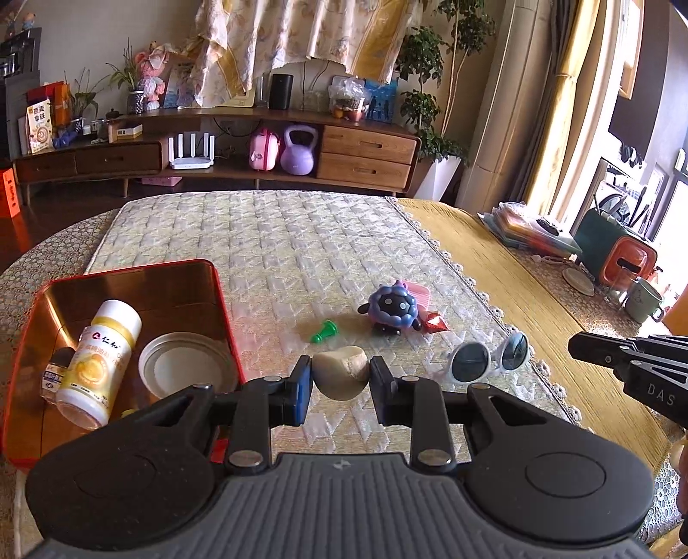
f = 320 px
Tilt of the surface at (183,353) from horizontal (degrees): 11 deg
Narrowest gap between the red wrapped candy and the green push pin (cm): 9.0 cm
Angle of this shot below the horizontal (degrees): 35 deg
